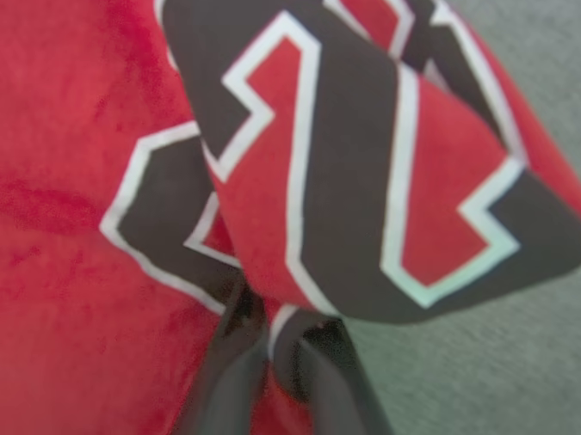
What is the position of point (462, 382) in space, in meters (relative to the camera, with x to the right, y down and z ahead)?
(0.046, 0.044, 0.110)

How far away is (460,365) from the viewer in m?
0.109

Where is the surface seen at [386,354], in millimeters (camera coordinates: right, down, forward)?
(25, 35, 107)

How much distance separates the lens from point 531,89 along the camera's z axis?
104 mm

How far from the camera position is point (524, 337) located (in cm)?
11.0

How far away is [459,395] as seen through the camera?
11.1 cm

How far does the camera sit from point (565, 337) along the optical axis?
111 millimetres

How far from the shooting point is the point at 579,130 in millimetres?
106

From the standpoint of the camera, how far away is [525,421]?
0.113 meters

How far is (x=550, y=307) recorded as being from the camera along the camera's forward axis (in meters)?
0.110

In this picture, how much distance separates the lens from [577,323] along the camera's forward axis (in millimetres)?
111

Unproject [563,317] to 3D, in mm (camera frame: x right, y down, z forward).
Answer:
(72, 26, 110)
